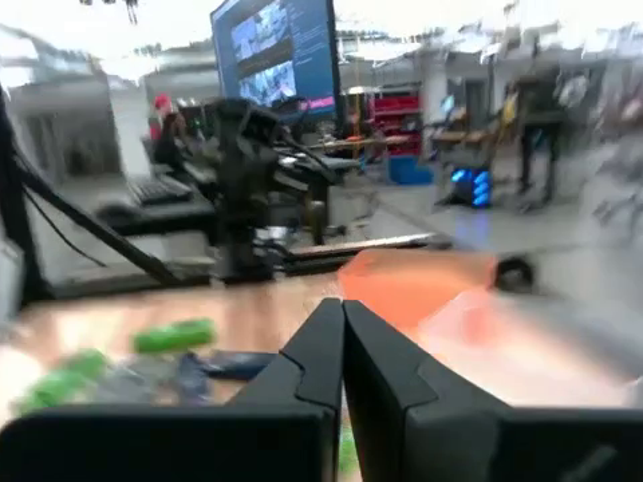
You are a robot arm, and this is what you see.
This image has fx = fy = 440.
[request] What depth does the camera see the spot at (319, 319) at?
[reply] 9 cm.
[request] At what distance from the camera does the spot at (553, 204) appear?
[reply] 497 cm.
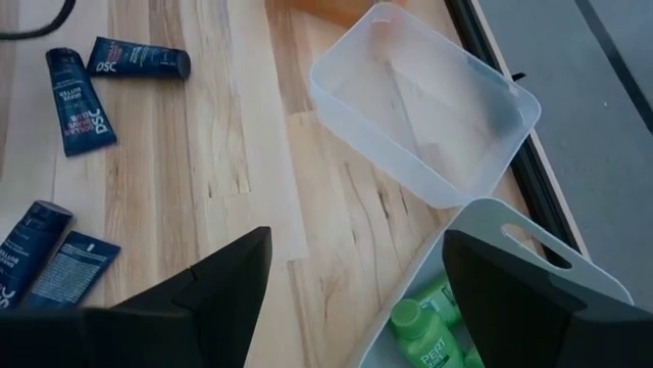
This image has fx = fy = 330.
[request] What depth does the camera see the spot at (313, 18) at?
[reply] 40 cm.
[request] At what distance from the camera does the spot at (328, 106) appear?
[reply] 31 cm.
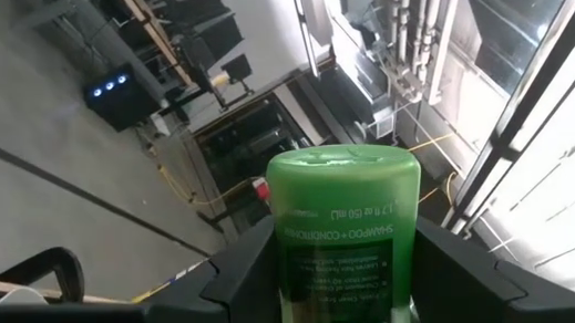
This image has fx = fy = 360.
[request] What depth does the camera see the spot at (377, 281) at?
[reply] 9 cm.
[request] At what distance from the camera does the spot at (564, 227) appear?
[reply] 287 cm.
